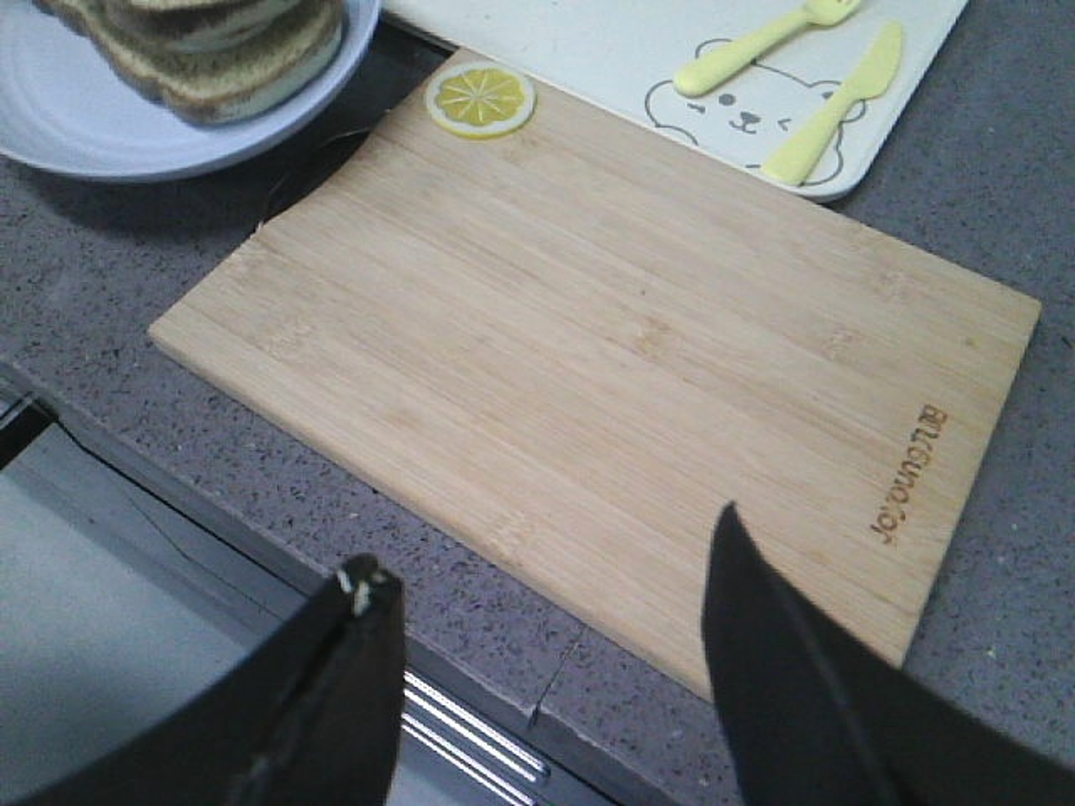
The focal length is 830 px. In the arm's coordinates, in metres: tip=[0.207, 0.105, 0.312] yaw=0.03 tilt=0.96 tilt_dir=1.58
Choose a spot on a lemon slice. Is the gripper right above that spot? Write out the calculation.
Lemon slice: pixel (482, 99)
Spot straight below the gripper: below the image
Gap right in the image: about -0.025 m
Gap up in the image: about 0.336 m
Image right, in the arm's axes = (cos(yaw), sin(yaw)) = (cos(0.03), sin(0.03)) = (1.000, 0.030)
Image up, in the arm's axes = (-sin(yaw), cos(yaw)) = (-0.030, 1.000)
Move = gap right * image right + gap up * image up = -0.025 * (1.000, 0.030) + 0.336 * (-0.030, 1.000) = (-0.035, 0.335) m
New position = tip + move = (0.207, 0.105) + (-0.035, 0.335) = (0.172, 0.440) m
Distance to move = sqrt((-0.035)^2 + 0.335^2) = 0.337 m
Lined up (within 0.02 m)? 0.337 >= 0.02, so no
